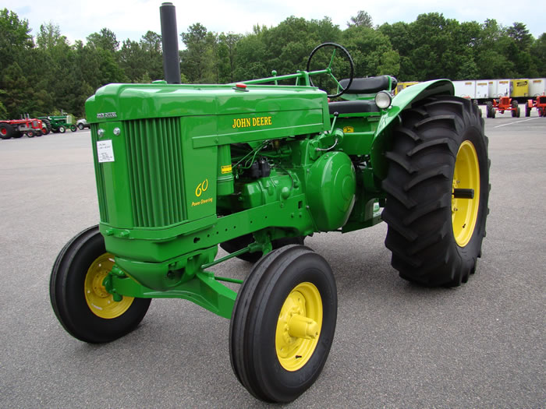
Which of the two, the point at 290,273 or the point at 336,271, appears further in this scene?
the point at 336,271

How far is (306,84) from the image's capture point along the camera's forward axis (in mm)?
3309

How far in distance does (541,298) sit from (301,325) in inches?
74.5

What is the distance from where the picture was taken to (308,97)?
116 inches

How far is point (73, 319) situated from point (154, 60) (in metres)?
75.6

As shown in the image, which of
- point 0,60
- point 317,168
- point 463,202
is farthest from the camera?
point 0,60

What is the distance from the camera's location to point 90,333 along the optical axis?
8.78 feet

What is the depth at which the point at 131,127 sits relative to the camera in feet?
6.61

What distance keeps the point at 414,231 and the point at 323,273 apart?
951 mm

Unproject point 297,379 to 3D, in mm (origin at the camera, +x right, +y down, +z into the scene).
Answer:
(118, 842, 2135)

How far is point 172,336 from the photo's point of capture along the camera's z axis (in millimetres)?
2818

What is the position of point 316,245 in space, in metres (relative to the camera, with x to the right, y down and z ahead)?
(0.44, 0.41, 4.52)

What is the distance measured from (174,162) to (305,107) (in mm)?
1171

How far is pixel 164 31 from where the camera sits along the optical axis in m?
3.25

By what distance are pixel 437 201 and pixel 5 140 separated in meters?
28.0

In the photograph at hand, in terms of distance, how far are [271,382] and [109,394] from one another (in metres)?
0.88

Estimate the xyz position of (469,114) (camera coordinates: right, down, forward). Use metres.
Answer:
(1.50, -0.68, 3.37)

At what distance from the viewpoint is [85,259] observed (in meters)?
2.70

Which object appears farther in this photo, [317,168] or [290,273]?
[317,168]

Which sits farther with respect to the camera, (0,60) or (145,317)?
(0,60)

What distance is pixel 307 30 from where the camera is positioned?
61594 millimetres

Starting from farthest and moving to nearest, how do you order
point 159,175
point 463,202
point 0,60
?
1. point 0,60
2. point 463,202
3. point 159,175

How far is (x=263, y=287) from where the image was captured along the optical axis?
2043mm
